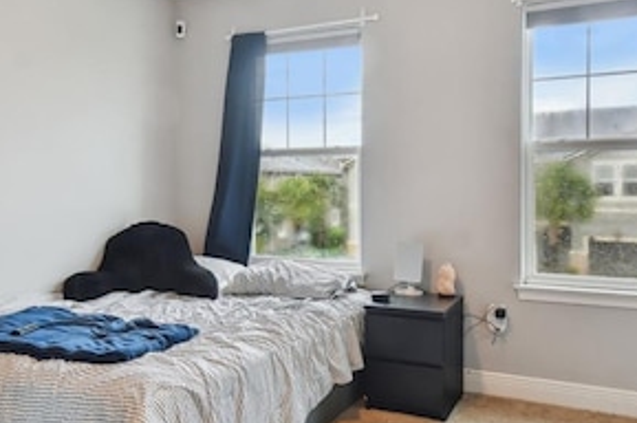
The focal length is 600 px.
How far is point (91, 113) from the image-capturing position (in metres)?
3.65

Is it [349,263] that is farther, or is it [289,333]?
[349,263]

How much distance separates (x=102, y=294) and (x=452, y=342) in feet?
6.46

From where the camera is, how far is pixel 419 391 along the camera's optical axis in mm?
3082

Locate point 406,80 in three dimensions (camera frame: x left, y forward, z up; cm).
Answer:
(-52, 357, 78)

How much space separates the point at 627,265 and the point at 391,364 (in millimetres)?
1330

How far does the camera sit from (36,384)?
80.0 inches

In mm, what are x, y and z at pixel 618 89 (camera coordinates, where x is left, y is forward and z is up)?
(-1558, 3183, 643)

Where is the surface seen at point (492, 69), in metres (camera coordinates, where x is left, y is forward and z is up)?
(-0.96, 3.36, 0.79)

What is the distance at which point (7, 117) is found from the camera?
10.3 feet

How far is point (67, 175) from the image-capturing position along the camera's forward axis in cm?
351

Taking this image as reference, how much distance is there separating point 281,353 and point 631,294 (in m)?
1.83

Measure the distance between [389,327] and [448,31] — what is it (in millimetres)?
1700

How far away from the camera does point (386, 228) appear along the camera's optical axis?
365cm

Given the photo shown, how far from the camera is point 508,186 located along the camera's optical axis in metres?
3.34

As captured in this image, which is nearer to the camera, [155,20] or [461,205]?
[461,205]

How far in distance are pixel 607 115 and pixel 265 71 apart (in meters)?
2.09

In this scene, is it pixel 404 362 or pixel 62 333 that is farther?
pixel 404 362

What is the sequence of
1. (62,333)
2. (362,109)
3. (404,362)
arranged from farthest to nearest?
(362,109) > (404,362) > (62,333)

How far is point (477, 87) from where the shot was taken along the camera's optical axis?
3.39m

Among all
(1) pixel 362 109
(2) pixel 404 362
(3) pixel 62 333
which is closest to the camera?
(3) pixel 62 333

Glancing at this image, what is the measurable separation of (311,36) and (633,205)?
2.13 meters

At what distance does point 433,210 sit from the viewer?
11.6 feet
